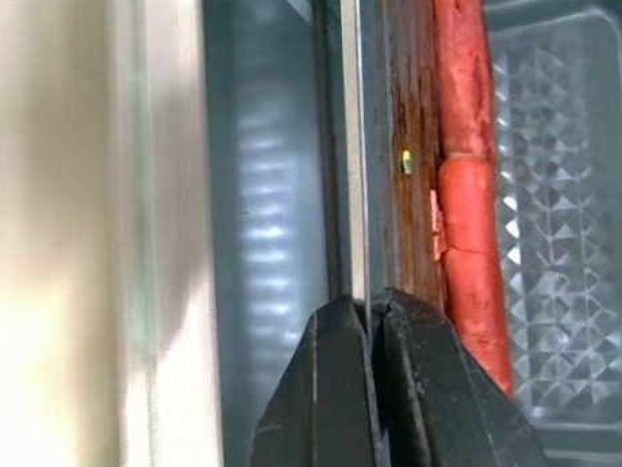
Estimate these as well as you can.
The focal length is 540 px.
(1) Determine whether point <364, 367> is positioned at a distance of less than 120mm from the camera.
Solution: Yes
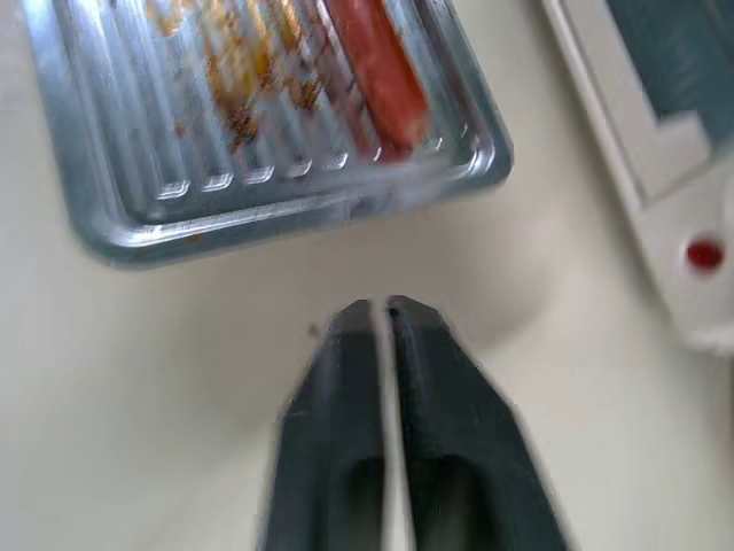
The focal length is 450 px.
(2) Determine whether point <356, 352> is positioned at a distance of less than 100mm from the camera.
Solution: Yes
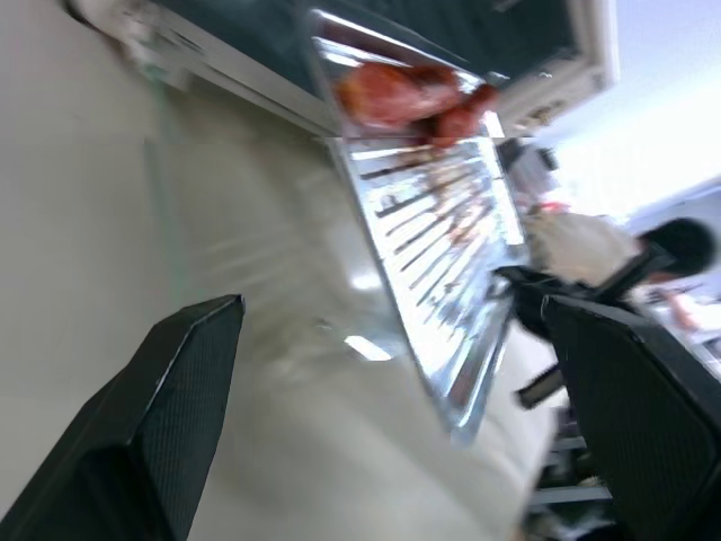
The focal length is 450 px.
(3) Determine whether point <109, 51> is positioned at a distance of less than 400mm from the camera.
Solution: Yes
